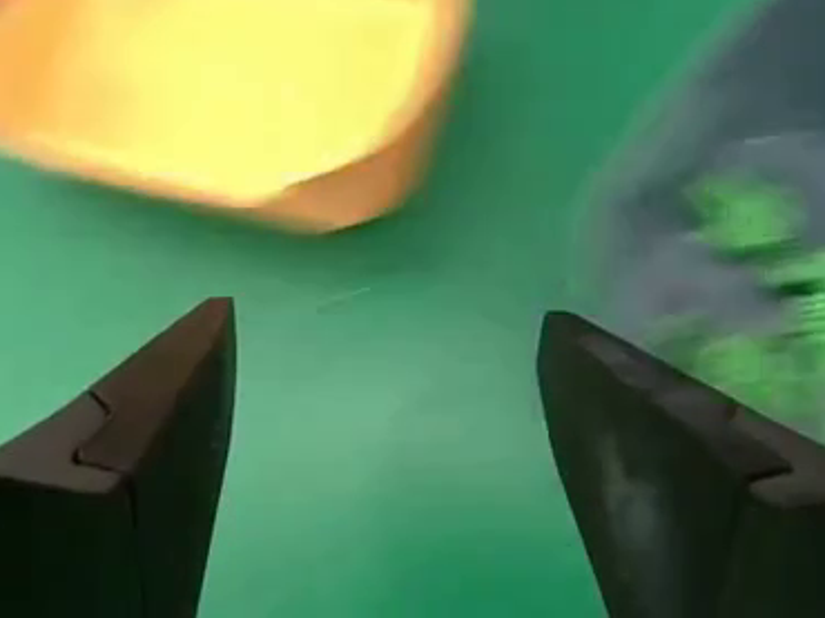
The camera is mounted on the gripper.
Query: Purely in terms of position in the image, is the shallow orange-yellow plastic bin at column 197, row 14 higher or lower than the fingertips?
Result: higher
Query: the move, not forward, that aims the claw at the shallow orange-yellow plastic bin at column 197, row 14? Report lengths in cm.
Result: left 6, up 3
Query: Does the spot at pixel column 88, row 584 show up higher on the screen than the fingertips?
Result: no
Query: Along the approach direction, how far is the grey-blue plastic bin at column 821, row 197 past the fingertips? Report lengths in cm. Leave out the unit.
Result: 8
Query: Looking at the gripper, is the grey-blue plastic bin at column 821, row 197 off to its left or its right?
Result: right
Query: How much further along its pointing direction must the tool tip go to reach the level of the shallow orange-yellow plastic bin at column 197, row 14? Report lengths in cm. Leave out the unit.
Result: 17
